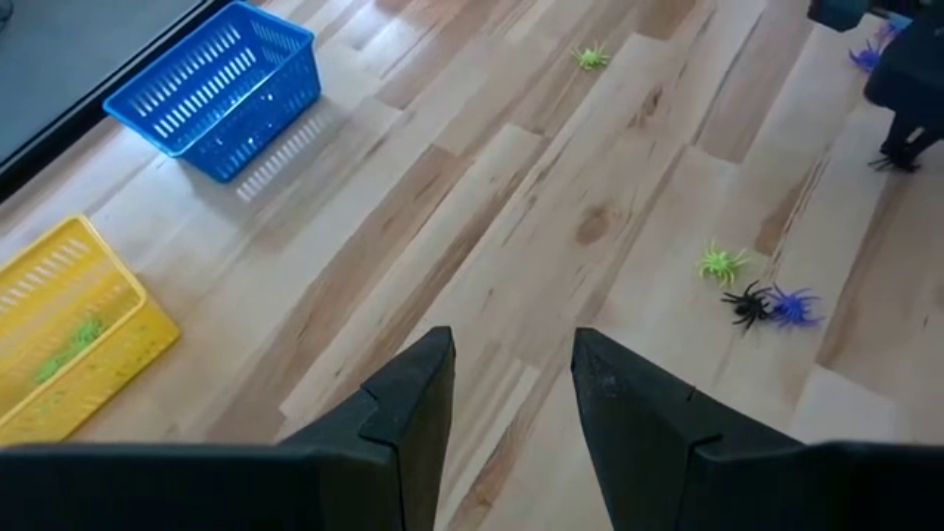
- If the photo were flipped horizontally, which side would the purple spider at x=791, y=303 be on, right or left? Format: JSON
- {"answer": "left"}
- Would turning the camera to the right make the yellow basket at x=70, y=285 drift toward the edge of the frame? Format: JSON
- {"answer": "yes"}
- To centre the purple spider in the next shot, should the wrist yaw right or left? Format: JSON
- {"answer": "right"}
